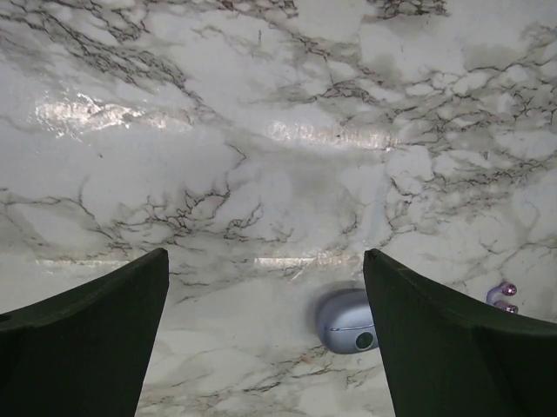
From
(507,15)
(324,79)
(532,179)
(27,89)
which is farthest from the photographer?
(532,179)

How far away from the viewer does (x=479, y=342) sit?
6.6 cm

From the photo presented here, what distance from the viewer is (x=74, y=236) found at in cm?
21.9

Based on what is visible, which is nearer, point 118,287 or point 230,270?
point 118,287

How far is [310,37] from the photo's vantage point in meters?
0.236

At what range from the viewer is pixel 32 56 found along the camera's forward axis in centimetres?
19.7

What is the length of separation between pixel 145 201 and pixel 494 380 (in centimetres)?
21.3

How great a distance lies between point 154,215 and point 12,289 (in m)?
0.099

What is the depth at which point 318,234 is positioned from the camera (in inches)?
10.35

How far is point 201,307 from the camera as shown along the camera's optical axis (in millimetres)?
249

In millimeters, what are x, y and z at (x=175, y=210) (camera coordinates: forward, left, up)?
(233, 72, 1)

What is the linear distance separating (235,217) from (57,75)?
0.140 meters

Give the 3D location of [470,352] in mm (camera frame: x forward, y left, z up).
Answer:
(68, -38, -28)

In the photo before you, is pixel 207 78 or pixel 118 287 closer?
pixel 118 287

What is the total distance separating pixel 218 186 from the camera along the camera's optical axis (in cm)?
23.7

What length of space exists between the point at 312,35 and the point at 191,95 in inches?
3.73

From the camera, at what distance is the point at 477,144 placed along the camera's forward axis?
286 mm

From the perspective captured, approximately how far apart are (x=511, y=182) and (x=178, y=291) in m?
0.297

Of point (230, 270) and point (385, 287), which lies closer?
point (385, 287)

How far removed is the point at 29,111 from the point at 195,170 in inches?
4.02

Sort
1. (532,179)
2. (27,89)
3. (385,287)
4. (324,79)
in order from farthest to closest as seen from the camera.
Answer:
1. (532,179)
2. (324,79)
3. (27,89)
4. (385,287)

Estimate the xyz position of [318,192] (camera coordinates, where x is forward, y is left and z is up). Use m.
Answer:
(0.257, -0.029, 0.015)

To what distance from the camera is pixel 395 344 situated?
0.110 metres
